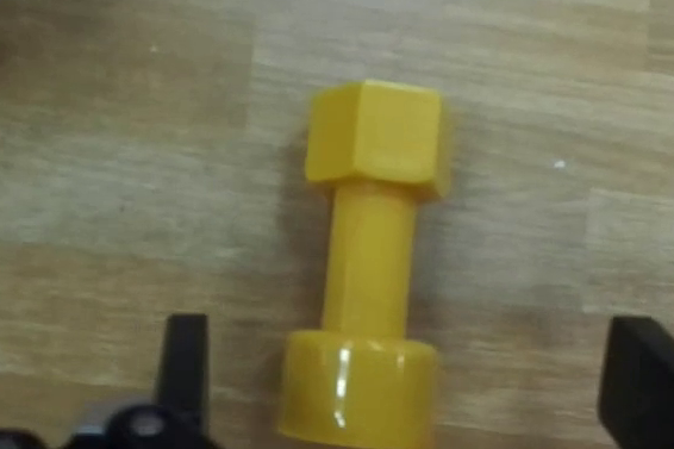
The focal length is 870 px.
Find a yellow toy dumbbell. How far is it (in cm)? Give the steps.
Location: (360, 373)
Edge pixels: (352, 446), (390, 83)
Span in pixels = √((390 − 352)² + (446 − 83)²) = 365 px
Physical span ≈ 6.6 cm
Depth = focal length × physical span / span in pixels = 870 × 6.6 / 365 = 15.7 cm
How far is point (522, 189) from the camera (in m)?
0.187
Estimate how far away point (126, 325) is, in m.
0.178
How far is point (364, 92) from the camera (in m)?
0.159
